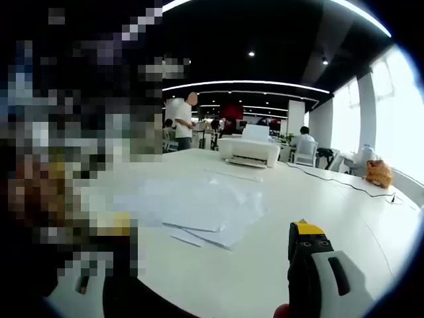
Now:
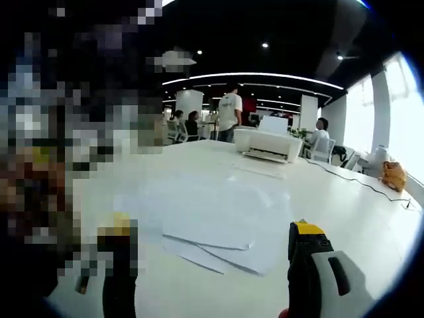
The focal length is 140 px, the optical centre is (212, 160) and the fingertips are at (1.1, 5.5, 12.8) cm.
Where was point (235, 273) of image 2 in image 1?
[209, 246]
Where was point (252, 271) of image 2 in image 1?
[221, 246]
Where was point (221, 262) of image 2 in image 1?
[199, 239]
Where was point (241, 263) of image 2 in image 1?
[214, 239]
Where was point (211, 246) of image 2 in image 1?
[192, 229]
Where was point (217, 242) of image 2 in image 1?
[196, 225]
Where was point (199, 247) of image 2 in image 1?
[183, 229]
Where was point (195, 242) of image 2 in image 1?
[180, 225]
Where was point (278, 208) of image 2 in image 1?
[250, 204]
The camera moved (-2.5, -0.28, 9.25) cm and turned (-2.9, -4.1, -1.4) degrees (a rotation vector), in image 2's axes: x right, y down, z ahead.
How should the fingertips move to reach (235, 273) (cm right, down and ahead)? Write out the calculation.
Match in image 1: (209, 246)
Lens distortion: too large to triangulate
Depth by eye ≈ 14.2 cm
Right of the camera ≈ 3.1 cm
Down from the camera ≈ 15.3 cm
From the fingertips = (right, down, depth) - fingertips = (3.1, 15.3, 14.2) - (1.1, 5.5, 12.8) = (2.0, 9.8, 1.4) cm
Would the fingertips close on that exact spot? no
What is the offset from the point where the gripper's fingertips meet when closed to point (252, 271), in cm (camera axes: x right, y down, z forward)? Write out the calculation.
Match in image 1: (221, 246)
Lens distortion: too large to triangulate
Depth by eye ≈ 14.2 cm
Right of the camera ≈ 5.5 cm
Down from the camera ≈ 15.4 cm
From the fingertips = (right, down, depth) - fingertips = (5.5, 15.4, 14.2) - (1.1, 5.5, 12.8) = (4.4, 9.9, 1.4) cm
Would the fingertips close on that exact spot? no
